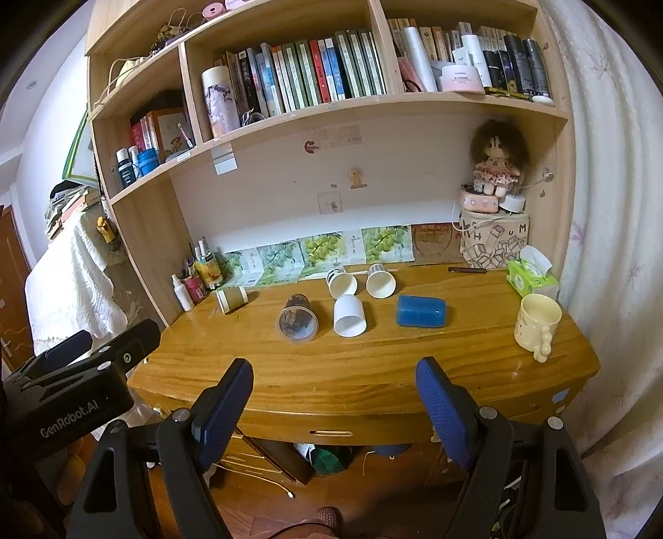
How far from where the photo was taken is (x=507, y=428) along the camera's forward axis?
63 millimetres

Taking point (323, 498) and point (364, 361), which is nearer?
point (364, 361)

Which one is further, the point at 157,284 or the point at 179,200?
the point at 179,200

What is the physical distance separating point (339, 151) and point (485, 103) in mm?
443

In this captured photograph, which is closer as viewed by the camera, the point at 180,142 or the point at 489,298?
the point at 489,298

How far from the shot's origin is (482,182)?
1.884 ft

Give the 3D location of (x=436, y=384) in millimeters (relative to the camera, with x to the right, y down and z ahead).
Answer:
(41, 37, 94)

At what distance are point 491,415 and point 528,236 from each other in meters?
0.736

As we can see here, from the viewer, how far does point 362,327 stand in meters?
0.534

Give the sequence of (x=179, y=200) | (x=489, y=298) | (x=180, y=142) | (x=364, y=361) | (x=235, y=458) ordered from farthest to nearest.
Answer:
(x=179, y=200), (x=235, y=458), (x=180, y=142), (x=489, y=298), (x=364, y=361)

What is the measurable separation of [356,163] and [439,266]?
0.386 meters

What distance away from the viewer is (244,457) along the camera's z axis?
685 mm

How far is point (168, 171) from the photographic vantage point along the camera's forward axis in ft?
1.570

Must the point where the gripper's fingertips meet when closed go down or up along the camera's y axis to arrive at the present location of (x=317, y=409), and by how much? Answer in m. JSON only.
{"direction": "down", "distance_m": 0.162}

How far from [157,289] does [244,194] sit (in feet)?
1.394

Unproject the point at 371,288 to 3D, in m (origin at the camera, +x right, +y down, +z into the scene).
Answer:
(0.090, -0.012, 0.634)

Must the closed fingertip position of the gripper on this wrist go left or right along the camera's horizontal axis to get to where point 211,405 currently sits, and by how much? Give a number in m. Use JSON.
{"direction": "left", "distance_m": 0.047}

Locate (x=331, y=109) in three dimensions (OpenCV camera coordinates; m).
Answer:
(-0.008, -0.313, 0.356)

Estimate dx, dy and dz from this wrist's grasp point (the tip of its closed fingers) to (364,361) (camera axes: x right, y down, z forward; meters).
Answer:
(0.054, 0.095, 0.350)

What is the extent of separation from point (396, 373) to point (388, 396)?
2.03 inches

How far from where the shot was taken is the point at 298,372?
48.4cm

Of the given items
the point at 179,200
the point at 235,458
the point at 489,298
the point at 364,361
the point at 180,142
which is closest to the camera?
the point at 364,361

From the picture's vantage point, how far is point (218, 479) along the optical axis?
89.8 centimetres

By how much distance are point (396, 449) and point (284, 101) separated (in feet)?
4.012

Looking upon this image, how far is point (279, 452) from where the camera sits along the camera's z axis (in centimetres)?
70.4

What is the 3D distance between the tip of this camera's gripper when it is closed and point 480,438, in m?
0.080

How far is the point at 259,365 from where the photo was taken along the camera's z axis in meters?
0.519
